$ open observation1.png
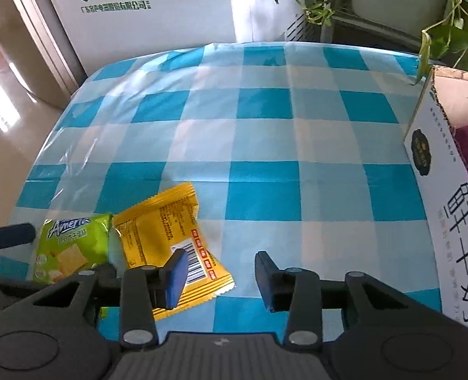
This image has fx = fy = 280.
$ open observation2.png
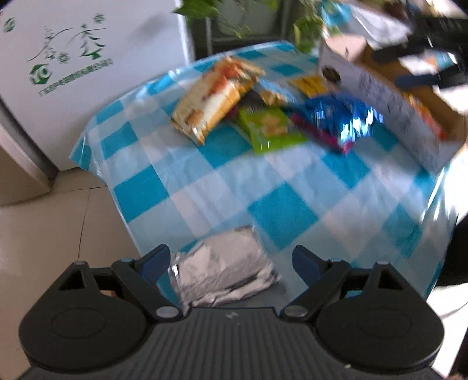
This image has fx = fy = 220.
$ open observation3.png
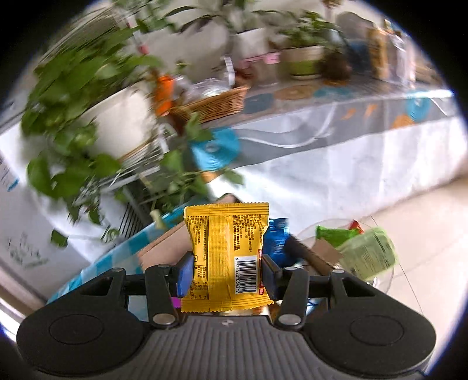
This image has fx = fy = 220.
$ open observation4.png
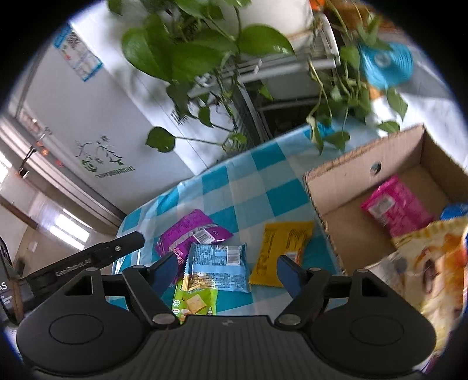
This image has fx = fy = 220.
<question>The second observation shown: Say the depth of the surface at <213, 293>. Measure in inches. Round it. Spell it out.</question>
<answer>six inches</answer>
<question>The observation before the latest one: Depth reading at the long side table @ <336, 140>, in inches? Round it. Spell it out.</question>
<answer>eighteen inches</answer>
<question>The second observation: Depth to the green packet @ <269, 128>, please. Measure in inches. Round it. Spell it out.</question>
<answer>ten inches</answer>
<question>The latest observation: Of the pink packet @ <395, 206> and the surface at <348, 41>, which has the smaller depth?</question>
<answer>the pink packet @ <395, 206></answer>
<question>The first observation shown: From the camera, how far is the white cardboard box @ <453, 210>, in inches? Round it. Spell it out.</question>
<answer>six inches</answer>
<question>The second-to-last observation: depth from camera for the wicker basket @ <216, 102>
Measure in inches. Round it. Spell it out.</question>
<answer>eighteen inches</answer>
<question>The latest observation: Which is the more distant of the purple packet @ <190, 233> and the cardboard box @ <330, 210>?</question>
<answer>the purple packet</answer>
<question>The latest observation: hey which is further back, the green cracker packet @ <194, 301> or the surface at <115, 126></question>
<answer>the surface at <115, 126></answer>
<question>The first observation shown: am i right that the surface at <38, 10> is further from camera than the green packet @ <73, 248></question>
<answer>yes</answer>
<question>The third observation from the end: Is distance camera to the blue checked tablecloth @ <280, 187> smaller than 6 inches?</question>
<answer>no</answer>
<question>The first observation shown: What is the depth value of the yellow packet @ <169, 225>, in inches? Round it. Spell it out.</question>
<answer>eight inches</answer>
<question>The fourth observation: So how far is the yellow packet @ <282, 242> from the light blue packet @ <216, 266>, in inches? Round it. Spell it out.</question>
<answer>three inches</answer>
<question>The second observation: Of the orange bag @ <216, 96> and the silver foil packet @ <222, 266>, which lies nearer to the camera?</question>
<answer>the silver foil packet</answer>
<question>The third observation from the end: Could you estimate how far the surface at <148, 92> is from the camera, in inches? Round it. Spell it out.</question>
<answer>fourteen inches</answer>
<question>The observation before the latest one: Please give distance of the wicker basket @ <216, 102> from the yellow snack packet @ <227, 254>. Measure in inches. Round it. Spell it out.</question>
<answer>sixteen inches</answer>
